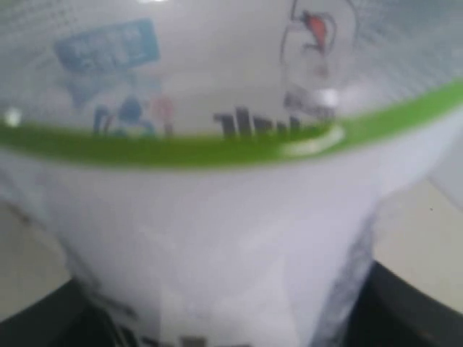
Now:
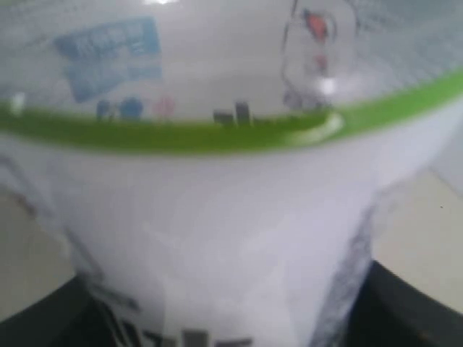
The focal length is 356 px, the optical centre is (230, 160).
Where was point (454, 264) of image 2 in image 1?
[447, 264]
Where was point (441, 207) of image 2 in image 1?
[435, 208]
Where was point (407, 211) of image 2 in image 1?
[402, 211]
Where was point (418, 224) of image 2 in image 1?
[412, 224]
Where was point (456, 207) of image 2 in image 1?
[450, 209]
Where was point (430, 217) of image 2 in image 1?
[424, 218]
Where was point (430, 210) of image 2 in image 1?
[424, 211]
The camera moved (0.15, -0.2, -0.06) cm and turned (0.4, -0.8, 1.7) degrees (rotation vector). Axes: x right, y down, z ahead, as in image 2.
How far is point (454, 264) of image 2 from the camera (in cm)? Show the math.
In image 1: (447, 264)
Lens distortion: small
With the camera's turn undone = (447, 264) rotated by (-0.4, 0.8, -1.7) degrees = (457, 261)
Parallax in x = 457 - 454 = 3 px, too small to triangulate
Depth by eye ≈ 24.3 cm
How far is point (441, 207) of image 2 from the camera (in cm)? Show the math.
In image 1: (435, 208)
Lens distortion: small
With the camera's turn undone = (435, 208) rotated by (-0.4, 0.8, -1.7) degrees = (443, 205)
Parallax in x = 443 - 441 = 2 px, too small to triangulate
Depth by eye ≈ 28.1 cm
